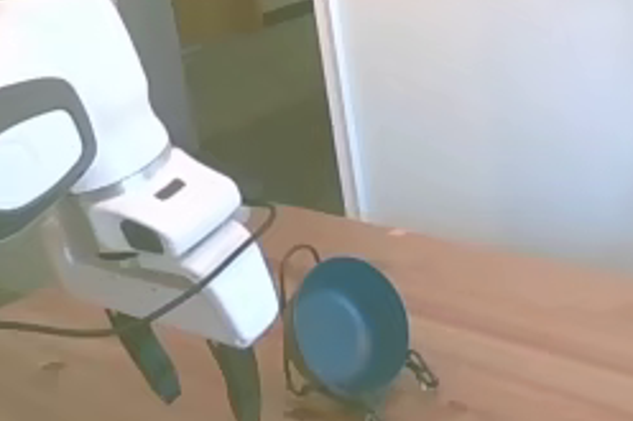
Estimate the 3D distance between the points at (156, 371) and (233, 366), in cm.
10.3
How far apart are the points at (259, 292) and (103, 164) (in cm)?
12.9
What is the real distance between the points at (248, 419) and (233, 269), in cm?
14.9
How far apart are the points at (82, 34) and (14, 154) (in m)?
0.087
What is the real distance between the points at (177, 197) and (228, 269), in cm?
5.6
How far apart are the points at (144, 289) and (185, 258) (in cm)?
8.5
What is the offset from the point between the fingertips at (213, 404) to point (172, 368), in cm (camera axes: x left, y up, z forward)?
3.5, 2.2, 1.8
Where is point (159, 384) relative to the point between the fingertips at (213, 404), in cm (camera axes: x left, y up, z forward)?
4.3, 1.2, 1.0
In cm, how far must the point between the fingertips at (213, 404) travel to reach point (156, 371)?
5.0
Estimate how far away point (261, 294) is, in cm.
65.3
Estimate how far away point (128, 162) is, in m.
0.638
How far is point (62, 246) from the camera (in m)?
0.735
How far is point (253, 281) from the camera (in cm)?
64.8
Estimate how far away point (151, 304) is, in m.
0.699
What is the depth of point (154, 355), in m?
0.764
